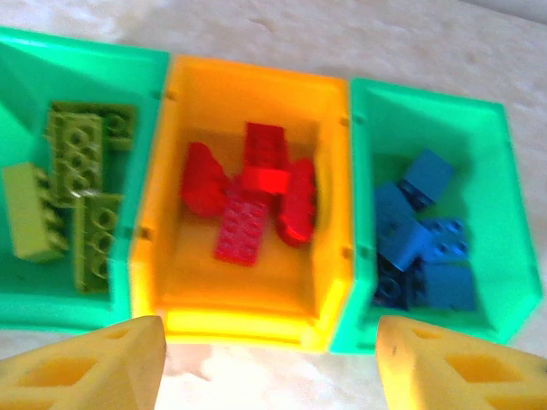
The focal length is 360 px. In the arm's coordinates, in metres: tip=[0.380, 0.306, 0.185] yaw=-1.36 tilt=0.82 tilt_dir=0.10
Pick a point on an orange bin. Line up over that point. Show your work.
Orange bin: pixel (328, 197)
Spot straight below the gripper: (244, 335)
Error right in the picture ~ 0.053 m
Error up in the picture ~ 0.087 m
Picture right, in the arm's axes = (cos(yaw), sin(yaw)) = (cos(-1.36), sin(-1.36)) = (0.209, -0.978)
Picture up, in the arm's axes = (-sin(yaw), cos(yaw)) = (0.978, 0.209)
Move = error right * picture right + error up * picture up = 0.053 * (0.209, -0.978) + 0.087 * (0.978, 0.209) = (0.096, -0.034) m
Goal = tip + move = (0.380, 0.306) + (0.096, -0.034) = (0.476, 0.272) m
Distance to move = sqrt(0.096**2 + (-0.034)**2) = 0.102 m
Lined up to begin with (within 0.02 m)? 0.102 >= 0.02, so no
